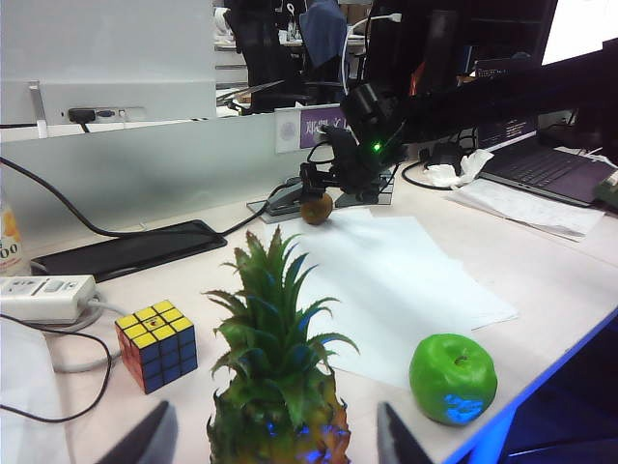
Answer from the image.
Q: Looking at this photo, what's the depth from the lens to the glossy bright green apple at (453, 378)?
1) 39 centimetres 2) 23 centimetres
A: 1) 39 centimetres
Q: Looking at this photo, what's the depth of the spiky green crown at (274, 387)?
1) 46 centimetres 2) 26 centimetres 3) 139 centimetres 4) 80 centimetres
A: 2) 26 centimetres
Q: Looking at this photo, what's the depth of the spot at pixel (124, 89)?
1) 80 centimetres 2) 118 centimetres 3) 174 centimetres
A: 1) 80 centimetres
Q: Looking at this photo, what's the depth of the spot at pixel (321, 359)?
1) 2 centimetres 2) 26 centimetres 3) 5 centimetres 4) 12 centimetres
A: 2) 26 centimetres
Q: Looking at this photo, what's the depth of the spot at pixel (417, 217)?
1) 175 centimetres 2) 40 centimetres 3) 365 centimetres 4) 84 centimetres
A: 4) 84 centimetres
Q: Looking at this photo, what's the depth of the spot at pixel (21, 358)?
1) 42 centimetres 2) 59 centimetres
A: 1) 42 centimetres
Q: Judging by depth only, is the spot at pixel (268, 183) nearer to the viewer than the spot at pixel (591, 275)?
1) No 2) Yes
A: 1) No
